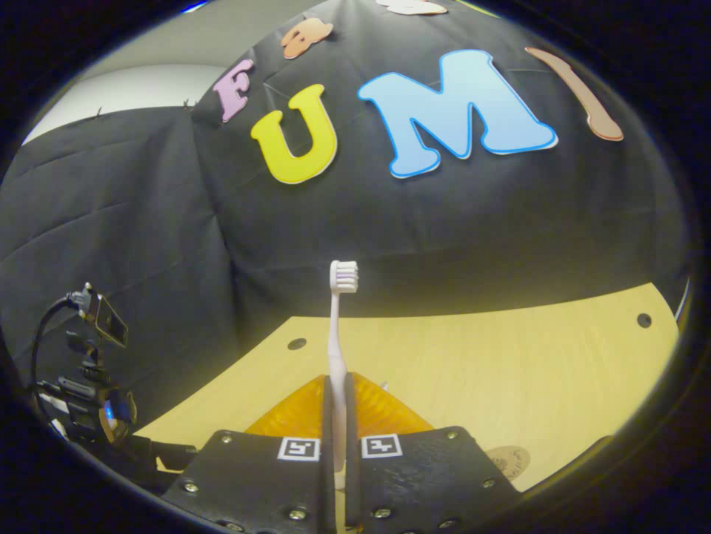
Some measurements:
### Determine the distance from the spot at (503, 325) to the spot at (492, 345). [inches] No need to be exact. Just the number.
3

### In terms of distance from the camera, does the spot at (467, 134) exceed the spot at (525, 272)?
no

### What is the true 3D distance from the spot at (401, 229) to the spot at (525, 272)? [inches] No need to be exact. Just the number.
12

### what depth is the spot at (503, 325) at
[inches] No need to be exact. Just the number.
17

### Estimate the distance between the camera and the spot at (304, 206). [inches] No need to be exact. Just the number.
25

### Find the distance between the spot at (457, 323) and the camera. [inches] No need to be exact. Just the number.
19

